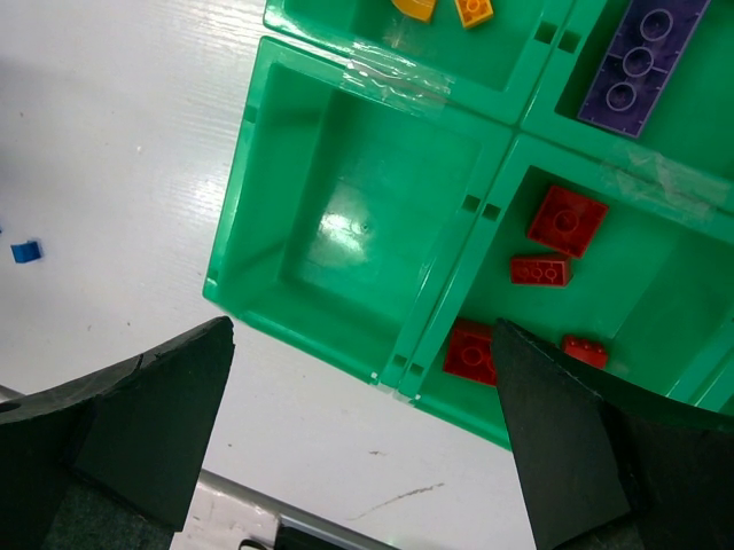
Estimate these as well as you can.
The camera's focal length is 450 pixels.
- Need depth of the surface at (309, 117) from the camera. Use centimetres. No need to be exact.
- roughly 26 cm
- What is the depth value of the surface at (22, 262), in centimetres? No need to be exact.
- roughly 37 cm
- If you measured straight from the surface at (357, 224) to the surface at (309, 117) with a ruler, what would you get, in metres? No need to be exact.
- roughly 0.07 m
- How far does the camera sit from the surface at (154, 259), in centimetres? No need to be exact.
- roughly 35 cm
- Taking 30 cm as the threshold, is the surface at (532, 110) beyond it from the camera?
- nope
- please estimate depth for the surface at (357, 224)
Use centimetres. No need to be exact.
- roughly 30 cm
